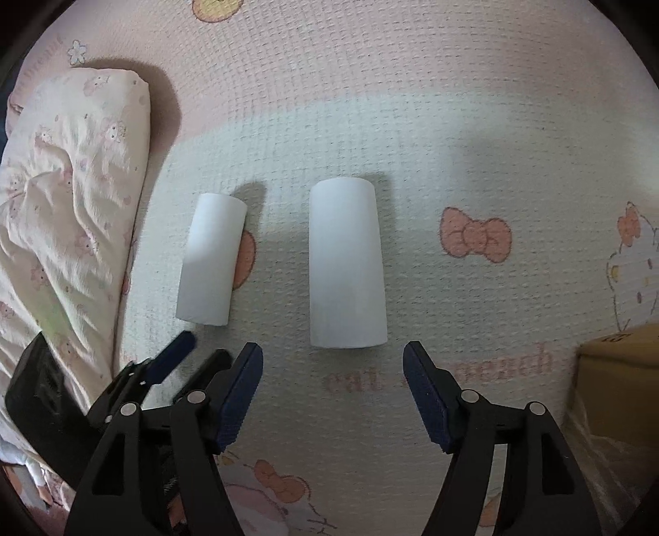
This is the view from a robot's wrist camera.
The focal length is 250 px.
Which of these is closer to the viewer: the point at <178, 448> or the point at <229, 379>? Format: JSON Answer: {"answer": "point at <178, 448>"}
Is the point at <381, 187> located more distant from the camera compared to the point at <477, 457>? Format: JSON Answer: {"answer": true}
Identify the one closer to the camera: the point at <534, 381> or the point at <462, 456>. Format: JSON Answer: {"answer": "point at <462, 456>"}
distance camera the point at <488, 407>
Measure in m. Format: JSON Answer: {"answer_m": 0.070}
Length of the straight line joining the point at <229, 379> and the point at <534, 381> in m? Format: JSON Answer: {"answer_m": 0.199}
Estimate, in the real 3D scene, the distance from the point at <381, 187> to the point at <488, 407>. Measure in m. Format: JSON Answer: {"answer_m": 0.165}
